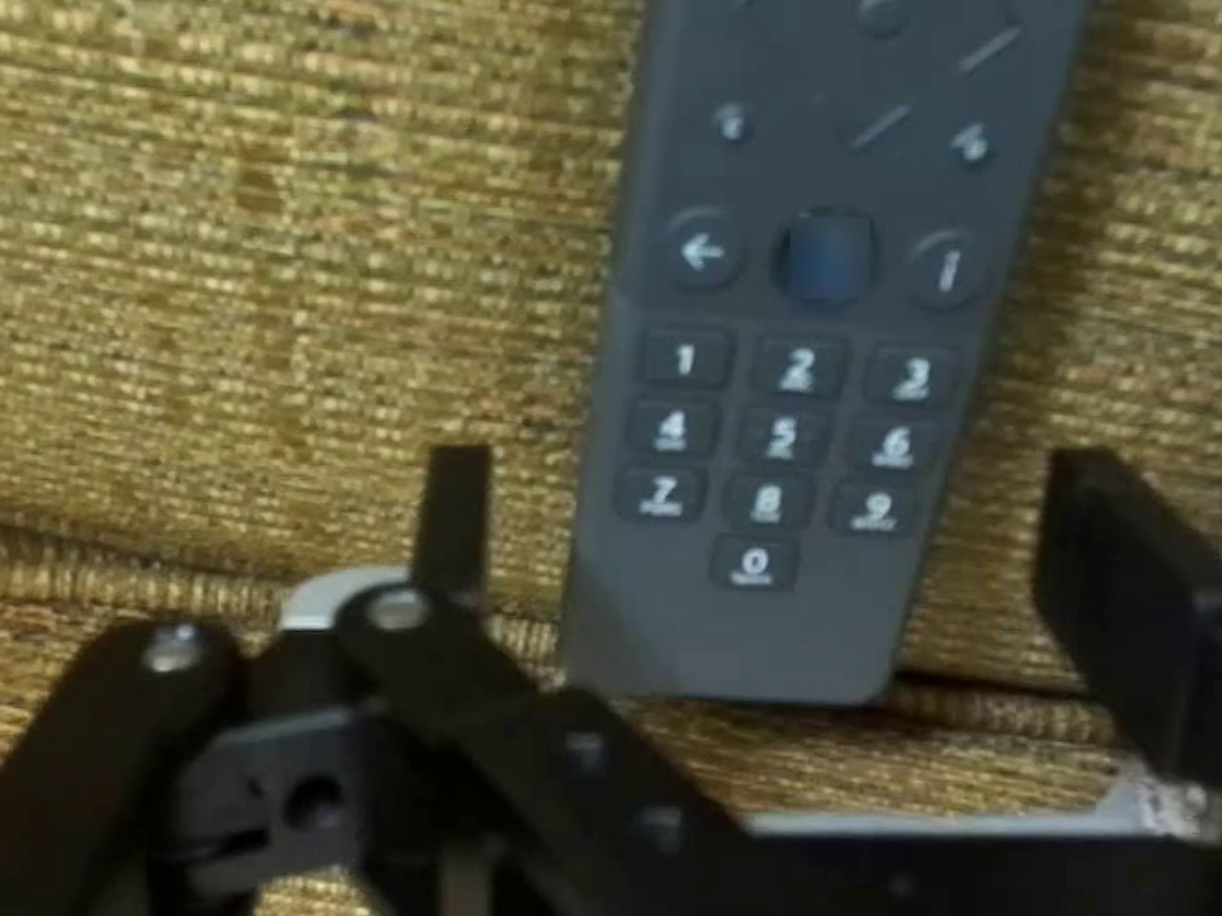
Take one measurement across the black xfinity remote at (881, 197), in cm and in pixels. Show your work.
True size ≈ 4.3 cm
Edges: (625, 161), (1024, 217)
Apparent size = √((1024 − 625)² + (217 − 161)²) = 403 px
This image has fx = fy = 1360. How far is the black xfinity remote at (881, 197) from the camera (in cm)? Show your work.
Distance from the camera = focal length × true size / apparent size = 1360 × 4.3 / 403 = 14.5 cm
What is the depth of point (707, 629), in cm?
17.2
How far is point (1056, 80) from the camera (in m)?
0.136
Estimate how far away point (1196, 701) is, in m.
0.131
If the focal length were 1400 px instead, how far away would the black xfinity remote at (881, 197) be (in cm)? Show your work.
Distance from the camera = focal length × true size / apparent size = 1400 × 4.3 / 403 = 14.9 cm
